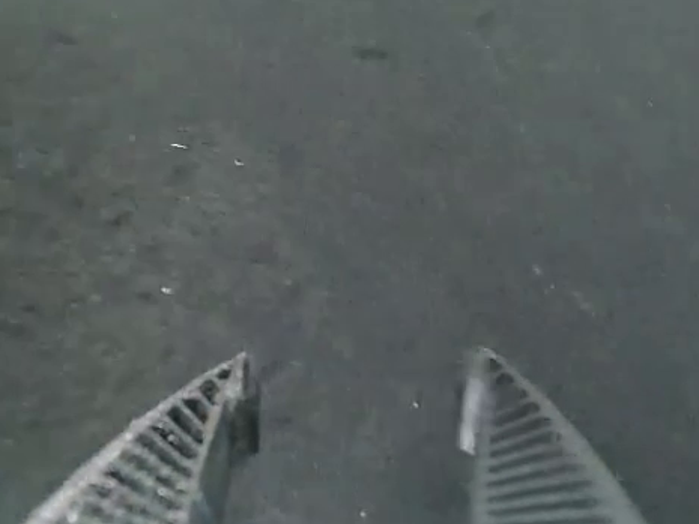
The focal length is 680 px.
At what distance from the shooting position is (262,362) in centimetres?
21.0

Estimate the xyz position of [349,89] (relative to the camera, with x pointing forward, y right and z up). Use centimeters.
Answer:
(27.2, 0.0, 6.8)

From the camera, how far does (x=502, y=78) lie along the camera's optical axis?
28.0 cm

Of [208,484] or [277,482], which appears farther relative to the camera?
[277,482]

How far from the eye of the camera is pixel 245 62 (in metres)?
0.276

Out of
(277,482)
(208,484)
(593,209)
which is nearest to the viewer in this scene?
(208,484)

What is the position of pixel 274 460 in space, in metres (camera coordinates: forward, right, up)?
(0.195, -0.022, -0.058)

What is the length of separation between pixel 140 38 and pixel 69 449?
16.9cm

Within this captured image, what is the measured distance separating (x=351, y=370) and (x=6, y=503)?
105 mm

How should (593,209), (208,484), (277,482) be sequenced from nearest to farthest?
(208,484) < (277,482) < (593,209)

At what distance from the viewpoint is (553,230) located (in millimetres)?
244

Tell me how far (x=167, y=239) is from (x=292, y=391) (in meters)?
0.069

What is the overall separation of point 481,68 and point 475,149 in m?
0.043

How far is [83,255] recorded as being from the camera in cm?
22.4

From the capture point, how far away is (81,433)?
0.194 metres

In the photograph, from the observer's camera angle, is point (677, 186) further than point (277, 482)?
Yes

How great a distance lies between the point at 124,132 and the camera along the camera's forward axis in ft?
0.828

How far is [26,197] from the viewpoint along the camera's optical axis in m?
0.234

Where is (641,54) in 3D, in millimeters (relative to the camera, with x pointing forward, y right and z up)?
(293, 121, 86)

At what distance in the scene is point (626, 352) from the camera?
8.77 inches

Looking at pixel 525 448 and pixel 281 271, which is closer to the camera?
pixel 525 448

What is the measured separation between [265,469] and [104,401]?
52 mm

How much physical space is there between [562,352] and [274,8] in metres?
0.185
